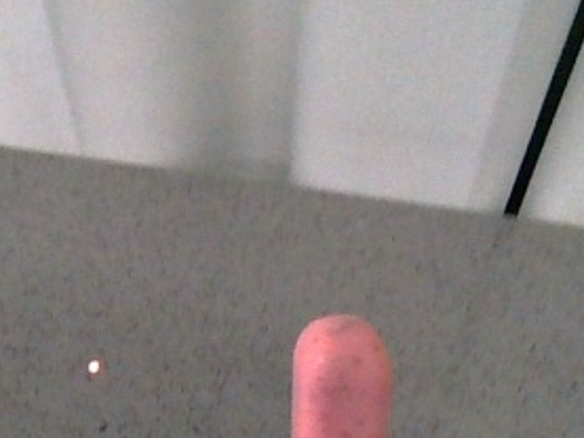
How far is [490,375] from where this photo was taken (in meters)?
0.375

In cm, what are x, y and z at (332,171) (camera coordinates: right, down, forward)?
(2.1, -2.5, 46.3)

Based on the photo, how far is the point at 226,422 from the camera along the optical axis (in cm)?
34.7

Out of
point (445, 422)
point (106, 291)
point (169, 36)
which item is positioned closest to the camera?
point (445, 422)

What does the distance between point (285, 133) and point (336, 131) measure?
0.118ft

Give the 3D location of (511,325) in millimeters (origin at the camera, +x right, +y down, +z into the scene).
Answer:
(101, 50, 397)

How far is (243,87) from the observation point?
0.466 m

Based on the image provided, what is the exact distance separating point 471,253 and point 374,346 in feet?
1.210

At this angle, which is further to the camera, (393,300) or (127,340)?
(393,300)

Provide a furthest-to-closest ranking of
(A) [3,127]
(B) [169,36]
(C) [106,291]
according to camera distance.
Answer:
(A) [3,127] > (B) [169,36] > (C) [106,291]

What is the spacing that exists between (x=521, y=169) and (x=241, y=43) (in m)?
0.159

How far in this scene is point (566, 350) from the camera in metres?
0.388

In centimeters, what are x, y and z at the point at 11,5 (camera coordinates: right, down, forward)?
(-14.0, -10.7, 41.7)

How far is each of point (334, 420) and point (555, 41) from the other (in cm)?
35.8

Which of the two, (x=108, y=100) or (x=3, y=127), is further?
(x=3, y=127)

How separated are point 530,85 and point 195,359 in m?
0.201

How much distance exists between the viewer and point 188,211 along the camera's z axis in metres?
0.443

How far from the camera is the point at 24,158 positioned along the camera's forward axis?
470mm

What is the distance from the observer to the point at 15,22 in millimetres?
424

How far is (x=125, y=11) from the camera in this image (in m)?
0.415

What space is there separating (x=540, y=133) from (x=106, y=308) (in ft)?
0.758

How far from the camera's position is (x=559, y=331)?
396 millimetres
